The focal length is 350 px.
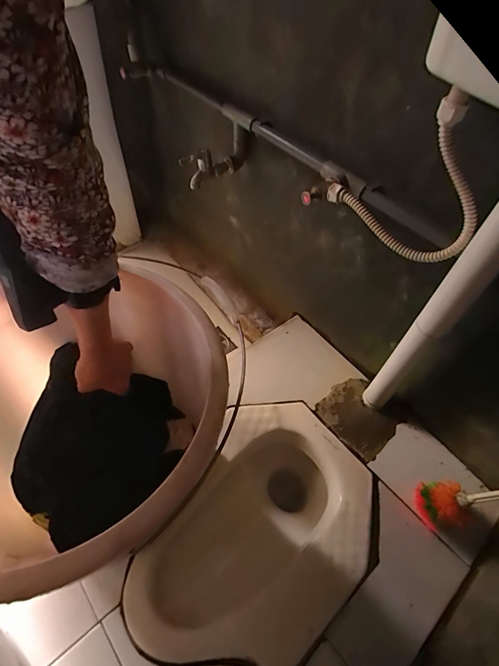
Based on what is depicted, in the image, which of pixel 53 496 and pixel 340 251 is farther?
pixel 340 251

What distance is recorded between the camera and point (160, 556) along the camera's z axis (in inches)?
22.77

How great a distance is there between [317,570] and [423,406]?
369mm

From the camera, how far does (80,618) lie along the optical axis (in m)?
0.517

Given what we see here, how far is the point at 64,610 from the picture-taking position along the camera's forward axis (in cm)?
51.8

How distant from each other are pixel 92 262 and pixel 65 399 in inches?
12.32

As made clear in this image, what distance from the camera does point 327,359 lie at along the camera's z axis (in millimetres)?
830

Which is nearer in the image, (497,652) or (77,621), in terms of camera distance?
(497,652)

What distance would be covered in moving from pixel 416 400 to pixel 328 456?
21.8 centimetres

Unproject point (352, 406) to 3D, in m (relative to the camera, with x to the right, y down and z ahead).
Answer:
(0.222, 0.158, 0.748)

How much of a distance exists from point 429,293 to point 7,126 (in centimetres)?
54.8

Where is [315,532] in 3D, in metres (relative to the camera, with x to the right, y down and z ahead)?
(0.120, 0.363, 0.634)

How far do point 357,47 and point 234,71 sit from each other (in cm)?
28.3

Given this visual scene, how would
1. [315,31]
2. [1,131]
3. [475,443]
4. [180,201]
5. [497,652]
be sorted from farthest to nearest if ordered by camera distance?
1. [180,201]
2. [475,443]
3. [315,31]
4. [497,652]
5. [1,131]

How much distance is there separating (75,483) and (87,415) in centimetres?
10.0

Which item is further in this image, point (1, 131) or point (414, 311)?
point (414, 311)

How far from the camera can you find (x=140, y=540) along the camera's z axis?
0.295 metres

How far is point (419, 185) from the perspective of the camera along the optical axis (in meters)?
0.495

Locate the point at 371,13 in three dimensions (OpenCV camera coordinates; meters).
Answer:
(0.150, -0.392, 0.428)

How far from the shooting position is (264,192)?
81.2cm

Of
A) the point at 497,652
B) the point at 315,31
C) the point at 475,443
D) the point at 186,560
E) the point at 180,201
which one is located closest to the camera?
the point at 497,652

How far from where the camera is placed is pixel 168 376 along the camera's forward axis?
60.1 centimetres

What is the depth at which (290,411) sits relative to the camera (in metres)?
0.731
